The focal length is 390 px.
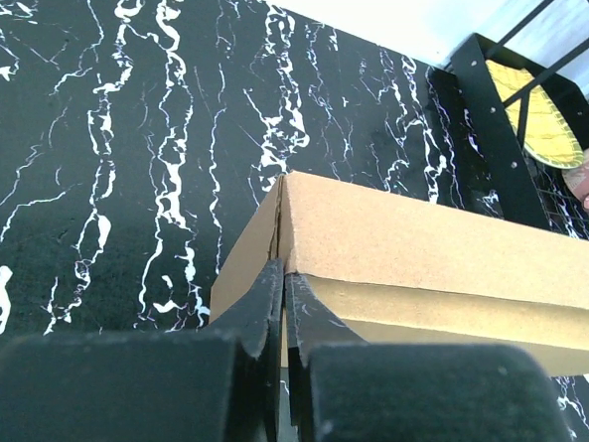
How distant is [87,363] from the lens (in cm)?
3.3

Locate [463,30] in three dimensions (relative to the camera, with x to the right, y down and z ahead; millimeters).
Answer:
(262, -296, 600)

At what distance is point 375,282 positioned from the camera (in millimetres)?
148

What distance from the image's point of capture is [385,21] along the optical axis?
566 millimetres

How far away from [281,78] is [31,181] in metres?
0.282

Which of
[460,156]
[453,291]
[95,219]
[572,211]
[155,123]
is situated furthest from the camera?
[572,211]

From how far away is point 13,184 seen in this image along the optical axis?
286mm

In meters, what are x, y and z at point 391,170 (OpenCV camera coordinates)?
(0.119, -0.062, 0.475)

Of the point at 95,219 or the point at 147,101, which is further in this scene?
the point at 147,101

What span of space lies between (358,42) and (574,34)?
374 mm

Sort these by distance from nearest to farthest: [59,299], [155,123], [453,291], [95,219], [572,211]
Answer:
[453,291], [59,299], [95,219], [155,123], [572,211]

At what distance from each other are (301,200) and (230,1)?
0.408 metres

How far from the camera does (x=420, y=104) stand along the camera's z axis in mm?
556

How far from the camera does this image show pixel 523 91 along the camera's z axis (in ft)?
1.679

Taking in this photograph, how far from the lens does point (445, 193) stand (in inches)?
19.80

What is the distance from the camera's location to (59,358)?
1.31 inches

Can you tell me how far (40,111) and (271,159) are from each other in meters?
0.206

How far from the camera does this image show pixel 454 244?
178mm

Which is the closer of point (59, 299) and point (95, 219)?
point (59, 299)

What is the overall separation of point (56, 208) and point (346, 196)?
0.776 feet

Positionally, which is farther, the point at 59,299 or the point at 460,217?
the point at 59,299

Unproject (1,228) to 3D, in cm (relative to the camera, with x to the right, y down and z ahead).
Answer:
(-20.9, 0.6, 27.1)

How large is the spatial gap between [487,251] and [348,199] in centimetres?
7.3
